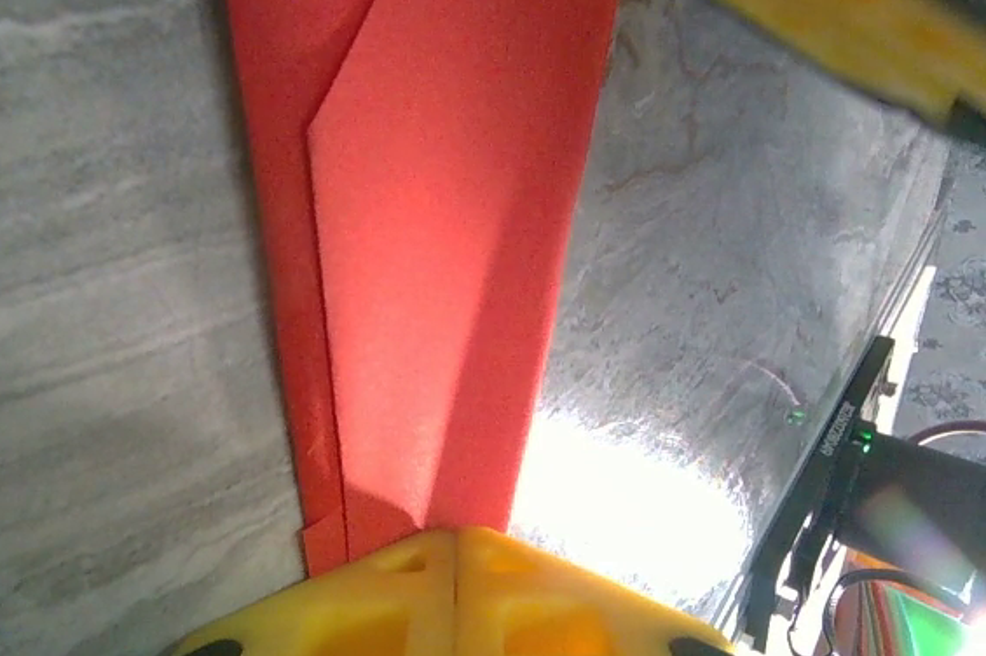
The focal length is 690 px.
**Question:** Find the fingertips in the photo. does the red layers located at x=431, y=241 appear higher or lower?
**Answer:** higher

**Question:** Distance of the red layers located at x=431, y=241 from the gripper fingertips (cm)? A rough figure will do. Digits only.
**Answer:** 5

